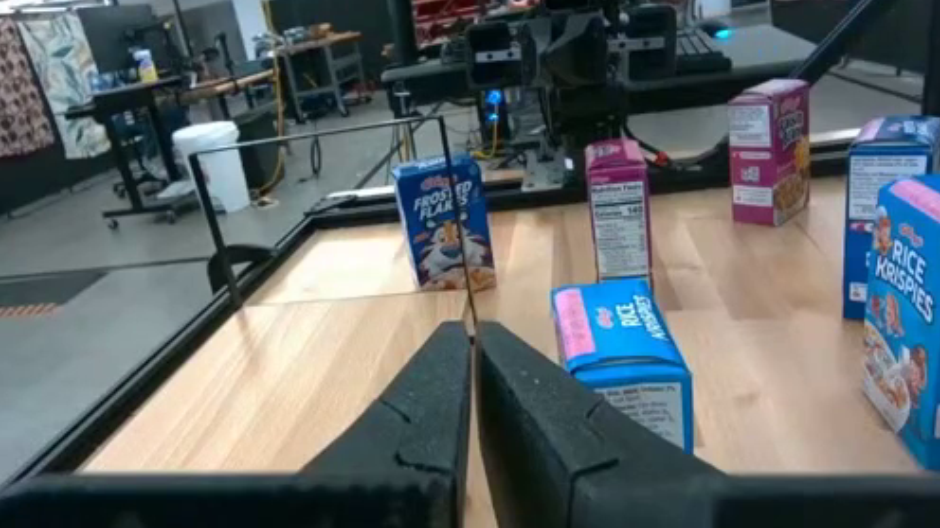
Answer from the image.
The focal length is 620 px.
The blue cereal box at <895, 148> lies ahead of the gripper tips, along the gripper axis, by 26 cm.
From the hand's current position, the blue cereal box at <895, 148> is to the right.
